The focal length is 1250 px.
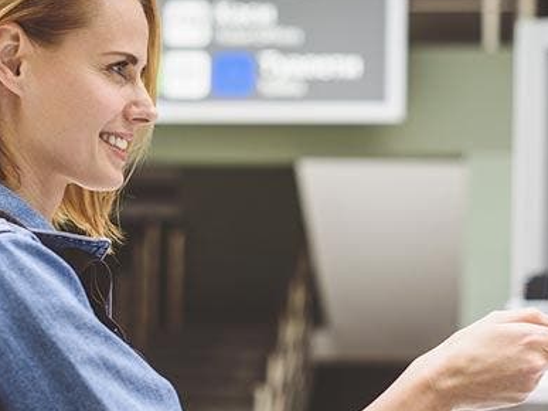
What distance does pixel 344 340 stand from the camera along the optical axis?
1030 cm

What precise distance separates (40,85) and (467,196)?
176 inches

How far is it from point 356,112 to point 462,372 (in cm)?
394

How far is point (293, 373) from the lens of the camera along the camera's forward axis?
906cm

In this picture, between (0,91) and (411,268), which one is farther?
(411,268)

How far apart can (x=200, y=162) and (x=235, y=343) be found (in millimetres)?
4522

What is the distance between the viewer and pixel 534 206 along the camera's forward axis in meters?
3.73

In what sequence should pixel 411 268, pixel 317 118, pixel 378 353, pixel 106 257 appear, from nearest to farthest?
pixel 106 257 < pixel 317 118 < pixel 411 268 < pixel 378 353

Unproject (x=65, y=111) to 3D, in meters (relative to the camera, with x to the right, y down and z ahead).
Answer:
(-0.19, -0.09, 1.16)

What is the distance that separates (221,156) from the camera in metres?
5.53

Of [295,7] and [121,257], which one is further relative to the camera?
[121,257]

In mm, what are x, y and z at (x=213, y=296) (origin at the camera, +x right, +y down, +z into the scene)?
(-520, 780, 10723)

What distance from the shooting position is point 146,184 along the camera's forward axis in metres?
11.0

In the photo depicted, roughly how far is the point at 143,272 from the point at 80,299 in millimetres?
9388

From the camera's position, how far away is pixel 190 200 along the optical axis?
10.5 metres

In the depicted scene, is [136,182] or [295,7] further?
[136,182]

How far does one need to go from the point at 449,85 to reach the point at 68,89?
14.6ft

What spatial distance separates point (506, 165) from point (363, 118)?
2.74 ft

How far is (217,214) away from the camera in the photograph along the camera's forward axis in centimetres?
1045

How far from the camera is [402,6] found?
495 centimetres

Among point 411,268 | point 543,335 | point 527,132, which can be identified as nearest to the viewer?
point 543,335

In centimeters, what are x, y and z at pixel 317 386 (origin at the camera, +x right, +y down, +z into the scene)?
(37, 154, 1066)

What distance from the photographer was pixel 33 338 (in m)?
0.98
